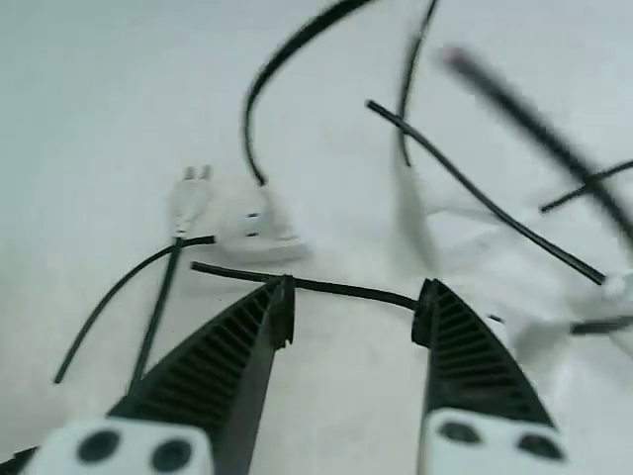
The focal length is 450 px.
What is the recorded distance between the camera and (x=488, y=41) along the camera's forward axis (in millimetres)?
290

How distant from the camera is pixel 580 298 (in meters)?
0.214

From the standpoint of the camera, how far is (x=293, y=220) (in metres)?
0.260

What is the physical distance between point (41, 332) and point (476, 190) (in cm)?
27.0

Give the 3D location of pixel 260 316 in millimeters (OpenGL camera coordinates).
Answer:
(-13, -22, -119)

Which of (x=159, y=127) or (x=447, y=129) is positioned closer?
(x=447, y=129)

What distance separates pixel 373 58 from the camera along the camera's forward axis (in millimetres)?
306

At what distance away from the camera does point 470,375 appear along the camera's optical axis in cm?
9.2

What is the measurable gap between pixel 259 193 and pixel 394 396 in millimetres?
140

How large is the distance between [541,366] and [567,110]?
146mm

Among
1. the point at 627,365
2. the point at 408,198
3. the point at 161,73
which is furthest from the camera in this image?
the point at 161,73

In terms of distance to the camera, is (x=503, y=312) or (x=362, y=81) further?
(x=362, y=81)

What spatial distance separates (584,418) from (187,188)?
24.9 centimetres

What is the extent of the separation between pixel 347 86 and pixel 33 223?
23.8 centimetres

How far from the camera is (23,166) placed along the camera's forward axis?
34.3cm

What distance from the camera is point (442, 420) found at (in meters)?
0.078

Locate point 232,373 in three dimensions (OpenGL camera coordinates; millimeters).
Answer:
(-17, -30, -96)

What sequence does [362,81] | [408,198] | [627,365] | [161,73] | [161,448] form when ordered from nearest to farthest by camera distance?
[161,448]
[627,365]
[408,198]
[362,81]
[161,73]

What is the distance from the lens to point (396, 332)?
0.743ft

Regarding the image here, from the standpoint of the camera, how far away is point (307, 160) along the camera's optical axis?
0.284 meters

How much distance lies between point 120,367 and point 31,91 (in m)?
0.265

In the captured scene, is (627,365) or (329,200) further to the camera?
(329,200)

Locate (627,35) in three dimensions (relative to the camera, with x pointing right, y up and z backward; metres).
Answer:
(0.191, 0.118, -0.268)
